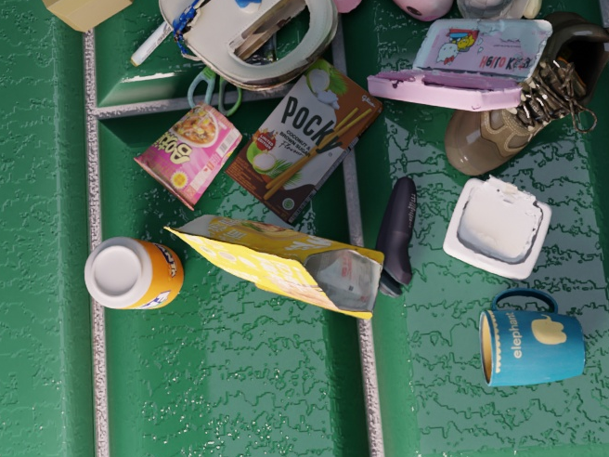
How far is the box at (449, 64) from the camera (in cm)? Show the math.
Edges: (369, 76), (530, 78)
Actual span ≈ 18.3 cm
Span in pixels = √((530 − 369)² + (78 − 76)²) = 161 px
Focal length ≈ 850 px
Depth = focal length × actual span / span in pixels = 850 × 18.3 / 161 = 96.6 cm
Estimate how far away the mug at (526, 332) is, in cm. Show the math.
Edges: (480, 337), (584, 337)
Actual span ≈ 11.6 cm
Span in pixels = 584 − 480 = 104 px
Depth = focal length × actual span / span in pixels = 850 × 11.6 / 104 = 94.8 cm
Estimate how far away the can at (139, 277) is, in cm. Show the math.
Edges: (83, 272), (183, 272)
Actual span ≈ 11.7 cm
Span in pixels = 183 − 83 = 100 px
Depth = focal length × actual span / span in pixels = 850 × 11.7 / 100 = 99.5 cm
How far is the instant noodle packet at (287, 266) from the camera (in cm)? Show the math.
Edges: (167, 230), (379, 283)
Actual span ≈ 23.6 cm
Span in pixels = √((379 − 167)² + (283 − 230)²) = 219 px
Depth = focal length × actual span / span in pixels = 850 × 23.6 / 219 = 91.6 cm
